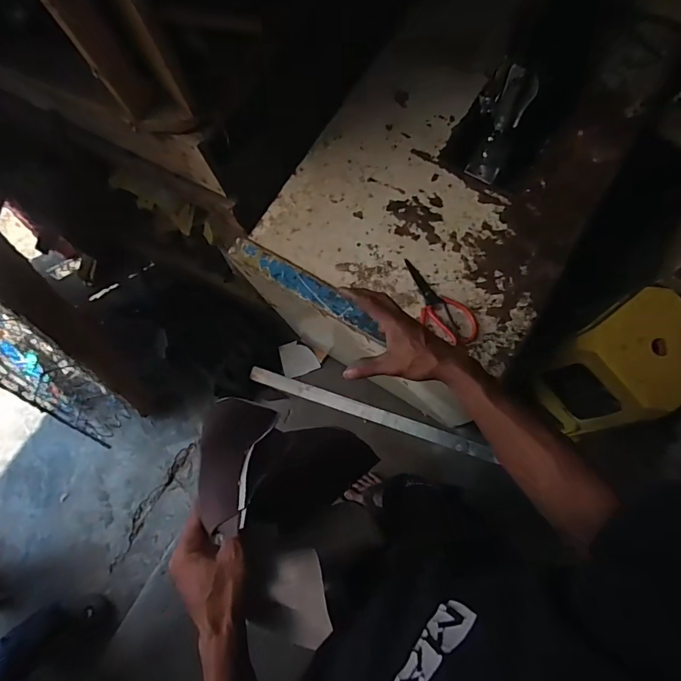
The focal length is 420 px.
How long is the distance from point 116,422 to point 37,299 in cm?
56.3

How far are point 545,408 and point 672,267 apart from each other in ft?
1.71

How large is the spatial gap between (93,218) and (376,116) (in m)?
1.08

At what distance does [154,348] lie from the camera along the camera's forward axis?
1652mm

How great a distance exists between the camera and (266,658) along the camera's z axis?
0.43 meters

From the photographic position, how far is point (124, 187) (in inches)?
51.69

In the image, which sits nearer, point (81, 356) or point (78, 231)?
point (78, 231)

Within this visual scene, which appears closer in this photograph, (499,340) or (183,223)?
(499,340)

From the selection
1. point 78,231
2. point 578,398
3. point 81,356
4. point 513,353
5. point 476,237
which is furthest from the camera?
point 81,356

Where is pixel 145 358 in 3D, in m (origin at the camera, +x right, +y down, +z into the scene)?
(-0.740, 0.072, 1.665)

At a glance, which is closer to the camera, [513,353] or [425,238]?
[513,353]

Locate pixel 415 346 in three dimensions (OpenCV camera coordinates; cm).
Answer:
(9.0, 0.8, 48.9)

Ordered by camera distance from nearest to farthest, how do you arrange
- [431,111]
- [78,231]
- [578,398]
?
[431,111], [578,398], [78,231]

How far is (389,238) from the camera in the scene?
32.82 inches

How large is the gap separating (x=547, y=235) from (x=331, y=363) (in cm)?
84.8

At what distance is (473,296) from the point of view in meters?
0.78

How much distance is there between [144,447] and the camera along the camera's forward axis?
1568mm

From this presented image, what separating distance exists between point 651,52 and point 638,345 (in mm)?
622

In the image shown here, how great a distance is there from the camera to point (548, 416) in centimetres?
127.7

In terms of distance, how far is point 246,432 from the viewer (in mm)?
478

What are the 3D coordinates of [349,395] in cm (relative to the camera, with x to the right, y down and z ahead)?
(3.8, 19.3, 144.8)

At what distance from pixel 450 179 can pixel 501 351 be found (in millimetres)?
366

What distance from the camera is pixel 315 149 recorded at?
90.8 centimetres
